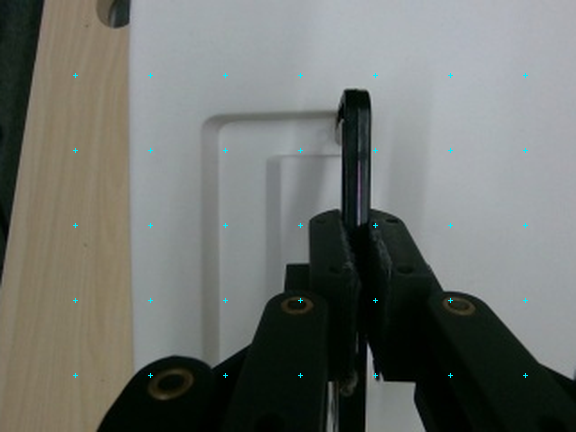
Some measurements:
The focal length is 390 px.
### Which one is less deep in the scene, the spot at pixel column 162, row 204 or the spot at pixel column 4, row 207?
The spot at pixel column 162, row 204.

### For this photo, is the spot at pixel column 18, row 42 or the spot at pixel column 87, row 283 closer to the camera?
The spot at pixel column 87, row 283.

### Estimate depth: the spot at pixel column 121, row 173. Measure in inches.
15.3 inches.

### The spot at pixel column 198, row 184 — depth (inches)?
6.1 inches.

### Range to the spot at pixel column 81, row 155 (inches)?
15.8 inches.

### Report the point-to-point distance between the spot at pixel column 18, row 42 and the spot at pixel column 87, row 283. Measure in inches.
49.0 inches.

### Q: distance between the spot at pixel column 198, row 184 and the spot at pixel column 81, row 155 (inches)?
11.9 inches.

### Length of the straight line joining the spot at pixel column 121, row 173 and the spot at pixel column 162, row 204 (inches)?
10.1 inches.

